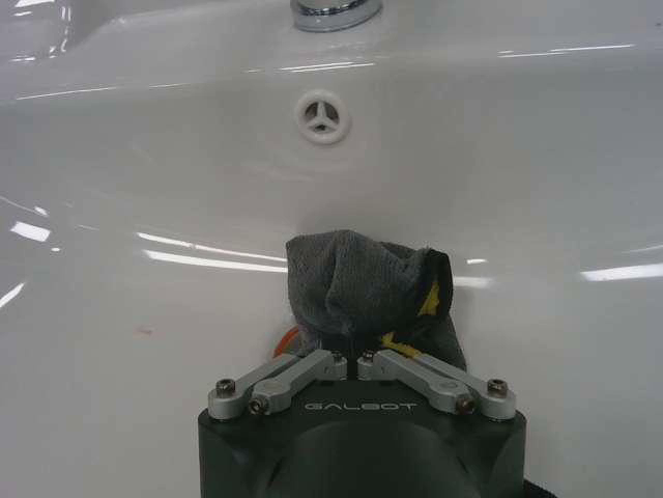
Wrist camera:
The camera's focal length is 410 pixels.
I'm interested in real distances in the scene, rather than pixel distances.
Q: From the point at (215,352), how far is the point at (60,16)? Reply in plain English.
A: That's roughly 247mm.
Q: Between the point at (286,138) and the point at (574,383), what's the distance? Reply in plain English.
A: Just about 198mm.
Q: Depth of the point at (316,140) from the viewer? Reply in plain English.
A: The depth is 222mm.
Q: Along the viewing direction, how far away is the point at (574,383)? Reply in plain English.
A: 199mm, roughly.
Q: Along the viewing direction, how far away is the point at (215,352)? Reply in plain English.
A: Roughly 260mm from the viewpoint.
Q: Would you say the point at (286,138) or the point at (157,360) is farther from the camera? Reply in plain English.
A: The more distant is the point at (157,360).
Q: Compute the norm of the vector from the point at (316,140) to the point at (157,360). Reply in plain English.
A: It comes to 176mm.
